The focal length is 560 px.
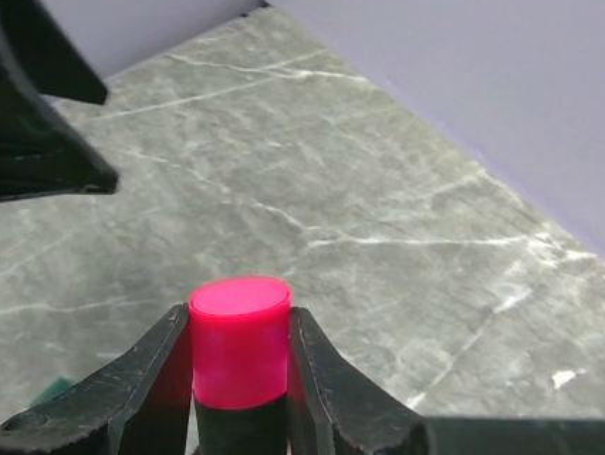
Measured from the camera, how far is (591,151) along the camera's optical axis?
0.386 m

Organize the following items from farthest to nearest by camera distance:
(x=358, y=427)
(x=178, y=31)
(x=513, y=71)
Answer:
1. (x=178, y=31)
2. (x=513, y=71)
3. (x=358, y=427)

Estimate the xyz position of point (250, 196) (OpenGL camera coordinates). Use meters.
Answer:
(-0.045, 0.026, -0.476)

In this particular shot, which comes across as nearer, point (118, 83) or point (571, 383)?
point (571, 383)

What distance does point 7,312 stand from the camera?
1.381 ft

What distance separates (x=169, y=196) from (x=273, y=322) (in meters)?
0.371

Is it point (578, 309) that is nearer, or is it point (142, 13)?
point (578, 309)

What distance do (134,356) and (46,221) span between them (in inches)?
16.75

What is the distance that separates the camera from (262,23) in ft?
2.106

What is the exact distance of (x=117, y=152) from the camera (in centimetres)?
52.7

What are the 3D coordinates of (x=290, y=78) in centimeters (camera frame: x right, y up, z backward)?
(-1.3, 15.0, -57.3)

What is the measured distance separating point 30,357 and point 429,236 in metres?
0.312

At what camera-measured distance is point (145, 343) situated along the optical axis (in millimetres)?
112

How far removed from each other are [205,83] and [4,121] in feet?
1.169

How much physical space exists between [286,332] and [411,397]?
9.58 inches

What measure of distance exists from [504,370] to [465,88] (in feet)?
0.745

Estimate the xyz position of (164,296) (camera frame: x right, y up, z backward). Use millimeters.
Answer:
(-106, -53, -419)

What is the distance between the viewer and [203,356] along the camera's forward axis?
13.3 centimetres

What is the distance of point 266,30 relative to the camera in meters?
0.632

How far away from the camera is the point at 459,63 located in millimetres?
457

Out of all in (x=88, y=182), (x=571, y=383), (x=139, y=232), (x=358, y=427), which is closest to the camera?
(x=358, y=427)

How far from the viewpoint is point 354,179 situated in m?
0.477
